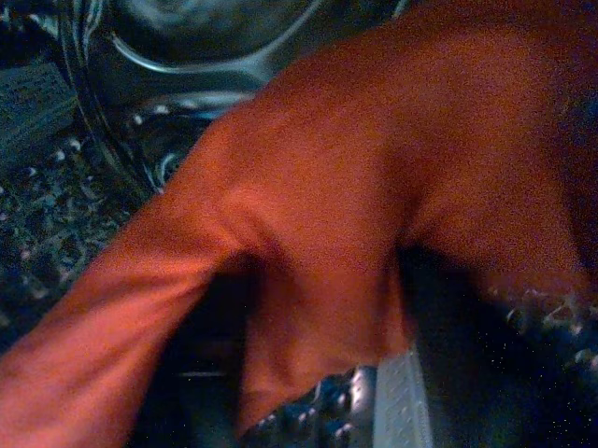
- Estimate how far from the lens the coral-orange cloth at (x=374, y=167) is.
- 0.090 meters or so.
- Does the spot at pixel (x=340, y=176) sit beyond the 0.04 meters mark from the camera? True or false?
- True
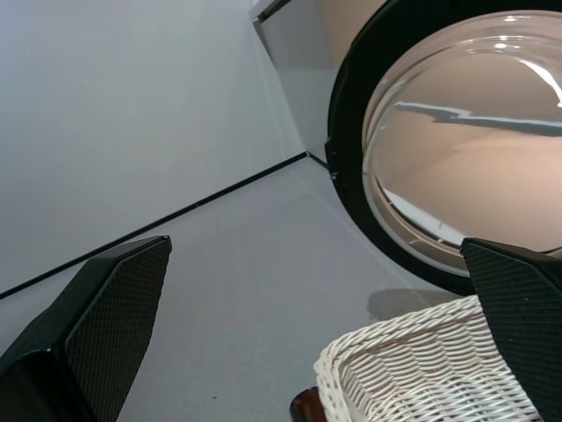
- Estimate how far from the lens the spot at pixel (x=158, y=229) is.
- 1.723 meters or so.
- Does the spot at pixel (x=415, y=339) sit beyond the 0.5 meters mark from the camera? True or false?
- False
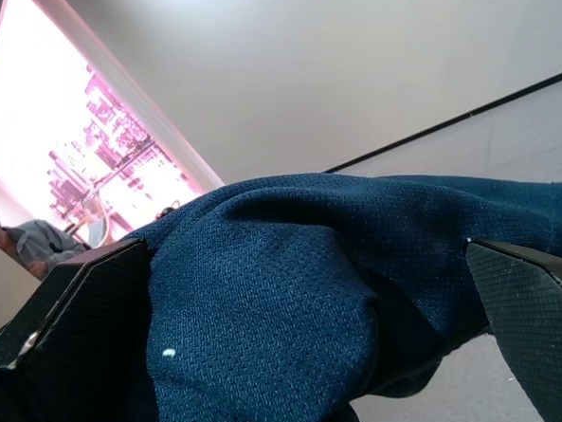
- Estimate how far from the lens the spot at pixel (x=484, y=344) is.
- 0.868 meters or so.
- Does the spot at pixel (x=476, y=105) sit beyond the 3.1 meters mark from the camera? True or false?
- False
